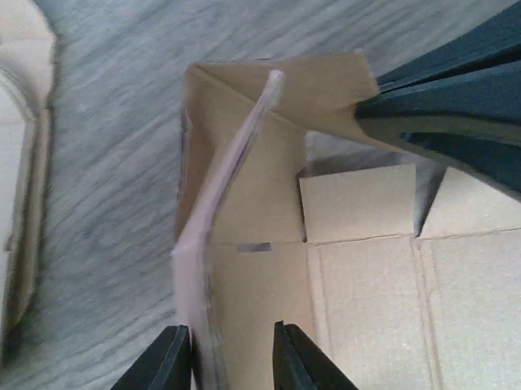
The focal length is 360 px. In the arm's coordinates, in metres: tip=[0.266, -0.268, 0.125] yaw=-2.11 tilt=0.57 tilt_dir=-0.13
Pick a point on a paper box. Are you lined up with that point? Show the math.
Paper box: pixel (415, 313)
Going straight down, the gripper lands at: (269, 305)
Error right in the image ~ 0.070 m
Error up in the image ~ -0.012 m
Image right, in the arm's axes = (cos(yaw), sin(yaw)) = (cos(-2.11), sin(-2.11)) = (-0.513, -0.858)
Image up, in the arm's axes = (-sin(yaw), cos(yaw)) = (0.858, -0.513)
Move = error right * image right + error up * image up = 0.070 * (-0.513, -0.858) + (-0.012) * (0.858, -0.513) = (-0.046, -0.054) m
Goal = tip + move = (0.266, -0.268) + (-0.046, -0.054) = (0.220, -0.322) m
Distance to move = sqrt((-0.046)**2 + (-0.054)**2) = 0.071 m
Lined up (within 0.02 m)? 0.071 >= 0.02, so no
